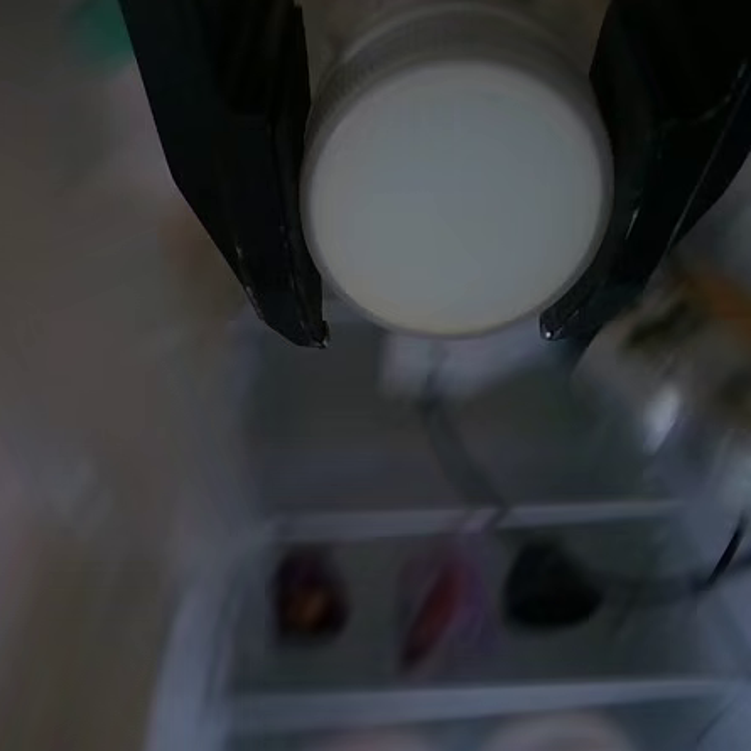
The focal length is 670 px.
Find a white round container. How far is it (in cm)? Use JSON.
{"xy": [458, 174], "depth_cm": 7.1}
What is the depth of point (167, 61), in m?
0.06
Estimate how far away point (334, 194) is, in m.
0.07
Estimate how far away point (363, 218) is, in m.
0.07
